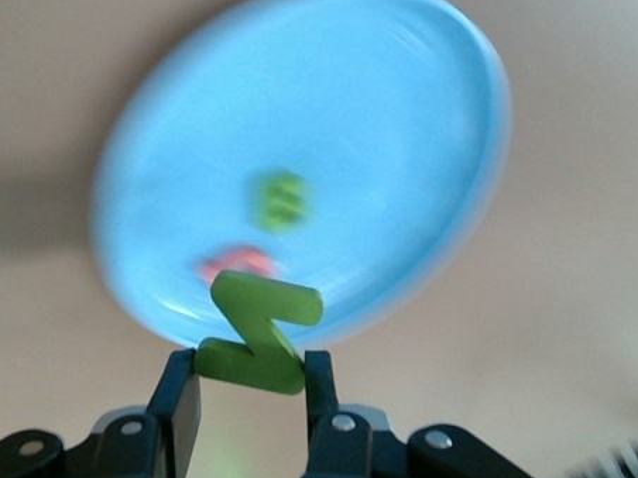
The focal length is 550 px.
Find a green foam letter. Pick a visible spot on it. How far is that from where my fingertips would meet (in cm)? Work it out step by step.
Where the fingertips would meet: pixel (249, 378), depth ≈ 16.4 cm
Green foam letter: pixel (257, 334), depth ≈ 15.2 cm
Ahead = object depth - fingertip depth = 15.2 - 16.4 = -1.2 cm
Right of the fingertips ≈ 0.3 cm
Down from the fingertips ≈ -1.7 cm
Straight-line distance = √(ahead² + right² + down²) = √((-1.2)² + 0.3² + (-1.7)²) = 2.1 cm
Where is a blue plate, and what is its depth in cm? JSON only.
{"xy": [395, 81], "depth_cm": 25.6}
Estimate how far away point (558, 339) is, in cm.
49.5
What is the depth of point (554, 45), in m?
0.292
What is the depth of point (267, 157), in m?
0.250
